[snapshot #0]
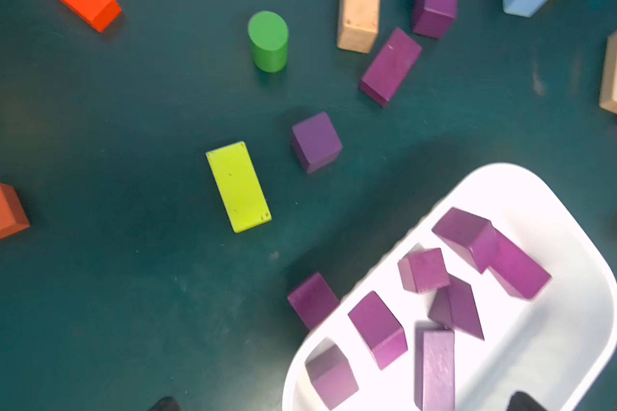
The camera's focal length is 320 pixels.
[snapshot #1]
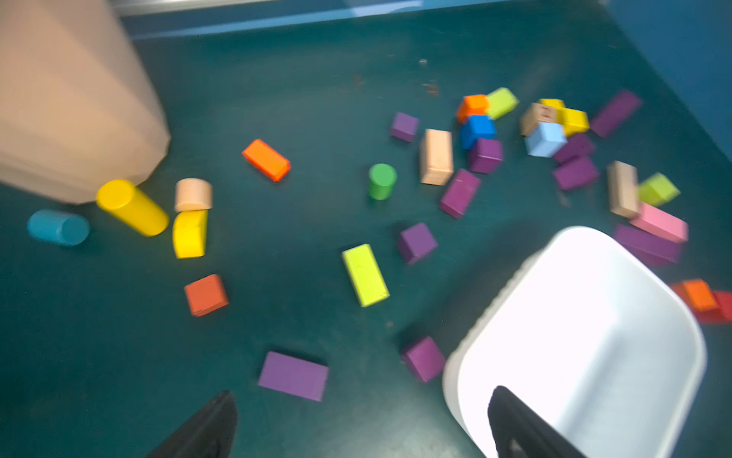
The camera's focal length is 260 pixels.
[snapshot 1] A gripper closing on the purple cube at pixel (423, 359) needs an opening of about 1.3 inches.
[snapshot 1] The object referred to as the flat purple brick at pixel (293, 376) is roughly 2.4 inches long.
